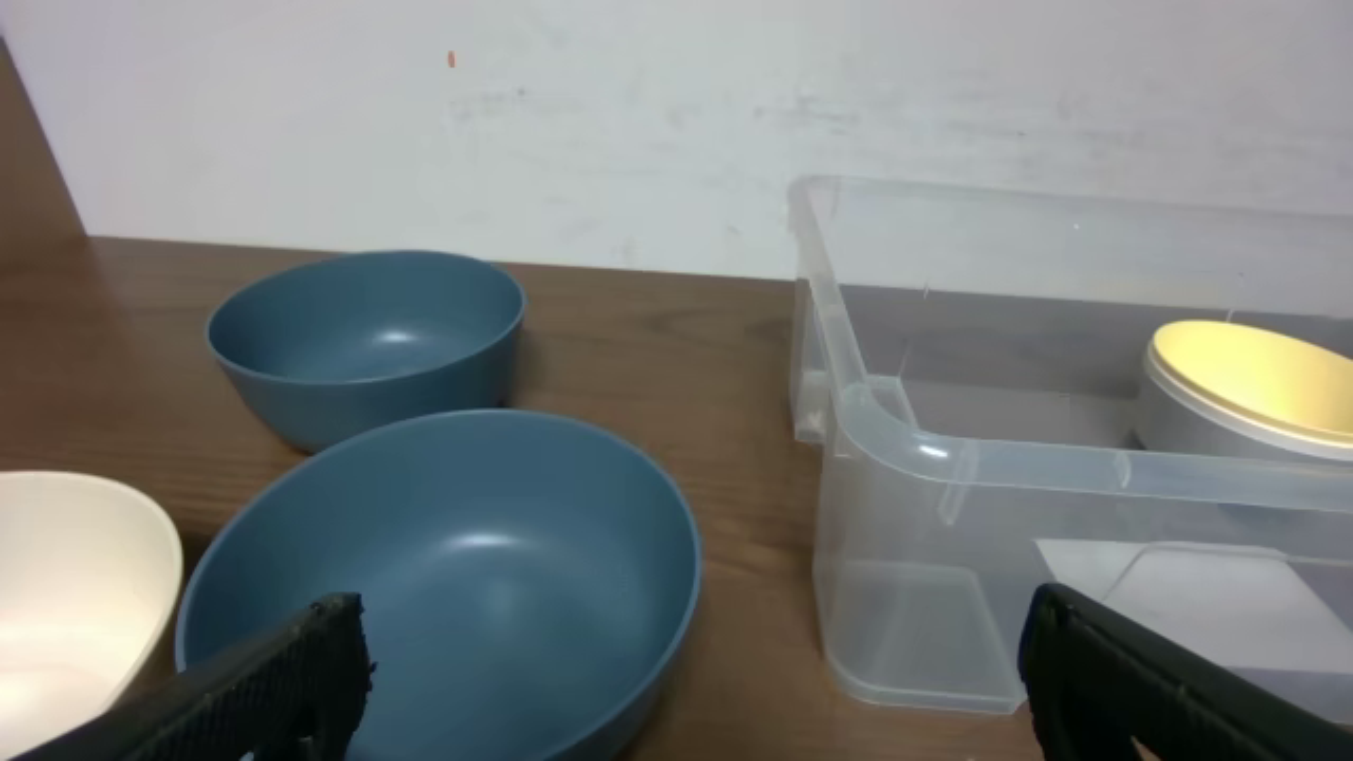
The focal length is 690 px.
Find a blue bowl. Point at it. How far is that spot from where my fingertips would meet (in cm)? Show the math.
Where the fingertips would meet: pixel (674, 625), depth ≈ 9.5 cm
Blue bowl: pixel (364, 341), depth ≈ 46.1 cm
Forward = object depth - fingertip depth = 46.1 - 9.5 = 36.6 cm
Right of the fingertips ≈ -21.3 cm
Down from the fingertips ≈ -6.1 cm
Straight-line distance = sqrt(forward^2 + right^2 + down^2) = sqrt(36.6^2 + (-21.3)^2 + (-6.1)^2) = 42.8 cm
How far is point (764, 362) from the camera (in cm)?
49.0
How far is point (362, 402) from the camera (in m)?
0.33
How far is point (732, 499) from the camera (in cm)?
36.7
